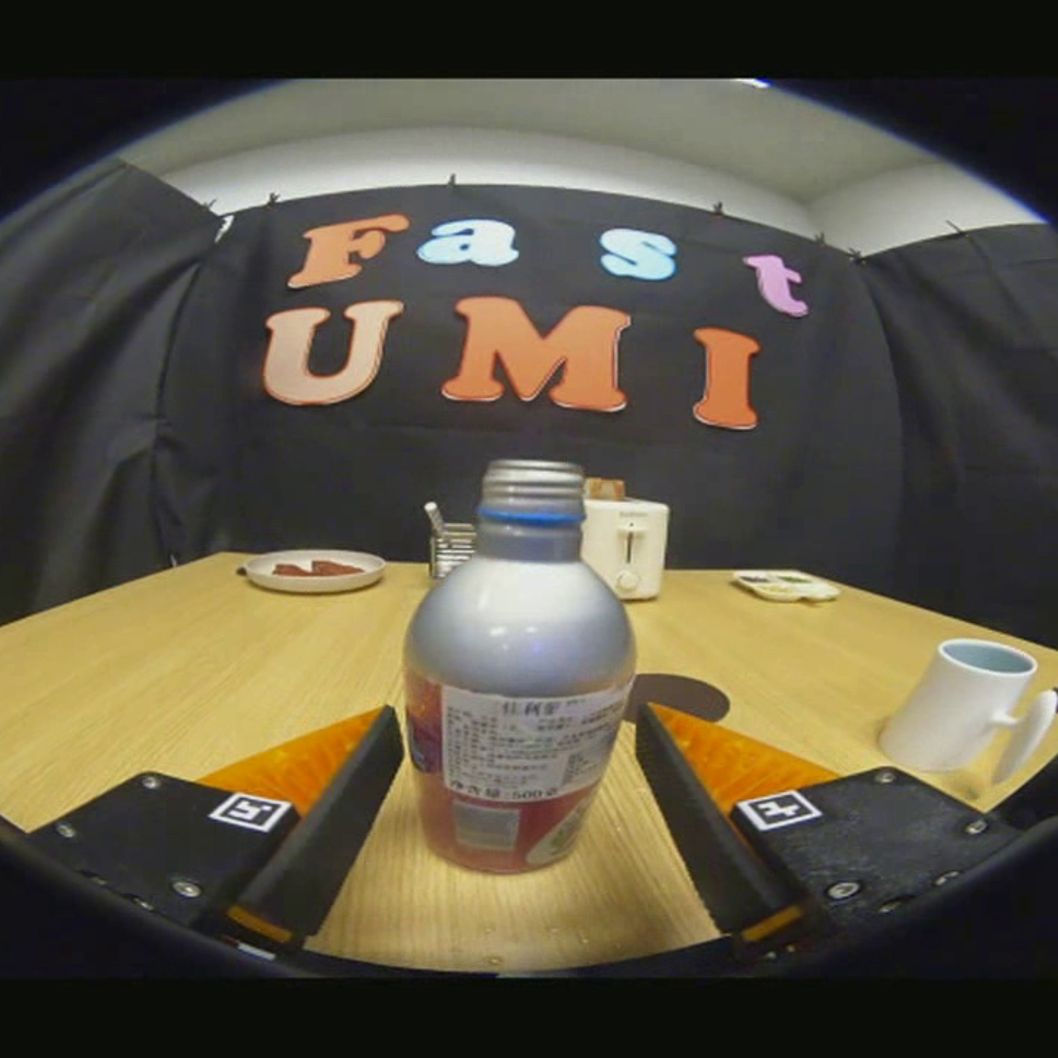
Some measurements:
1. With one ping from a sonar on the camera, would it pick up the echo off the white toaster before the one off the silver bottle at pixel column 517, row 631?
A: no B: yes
A
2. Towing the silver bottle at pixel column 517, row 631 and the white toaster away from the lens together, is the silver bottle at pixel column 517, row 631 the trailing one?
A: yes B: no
A
